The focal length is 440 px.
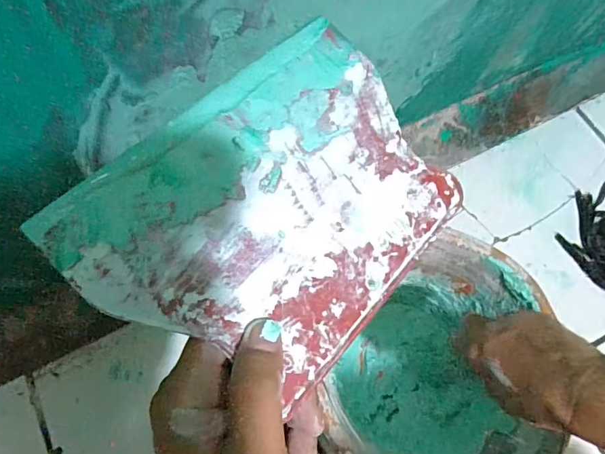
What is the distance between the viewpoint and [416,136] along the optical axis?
27.78 inches

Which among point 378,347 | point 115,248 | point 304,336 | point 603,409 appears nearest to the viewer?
point 115,248

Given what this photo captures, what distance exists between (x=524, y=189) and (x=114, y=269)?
65.9 cm

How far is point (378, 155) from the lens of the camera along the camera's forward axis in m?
0.260

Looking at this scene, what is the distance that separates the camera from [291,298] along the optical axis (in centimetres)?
21.4

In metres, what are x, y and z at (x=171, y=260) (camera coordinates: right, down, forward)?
(-0.060, 0.015, 0.196)

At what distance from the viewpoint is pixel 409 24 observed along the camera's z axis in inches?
17.36

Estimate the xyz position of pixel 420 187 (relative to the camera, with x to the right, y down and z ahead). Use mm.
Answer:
(68, -23, 265)

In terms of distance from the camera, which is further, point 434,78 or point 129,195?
point 434,78

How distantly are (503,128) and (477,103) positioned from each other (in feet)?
0.189

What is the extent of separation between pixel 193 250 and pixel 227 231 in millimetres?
19

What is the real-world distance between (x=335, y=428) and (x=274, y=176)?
26.9cm

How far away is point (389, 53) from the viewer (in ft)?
1.554

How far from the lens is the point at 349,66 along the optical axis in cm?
27.3

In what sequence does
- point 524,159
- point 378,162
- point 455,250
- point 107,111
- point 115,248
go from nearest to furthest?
point 115,248
point 378,162
point 107,111
point 455,250
point 524,159

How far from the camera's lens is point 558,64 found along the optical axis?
783 millimetres

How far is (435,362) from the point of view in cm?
56.2

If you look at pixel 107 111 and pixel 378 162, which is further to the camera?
pixel 107 111

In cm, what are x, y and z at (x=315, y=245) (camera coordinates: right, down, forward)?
(0.6, 0.9, 22.7)

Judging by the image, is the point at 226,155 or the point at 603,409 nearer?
the point at 226,155

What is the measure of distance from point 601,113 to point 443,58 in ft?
1.192

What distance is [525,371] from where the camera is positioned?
338mm

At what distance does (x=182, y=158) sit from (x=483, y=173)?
1.942ft
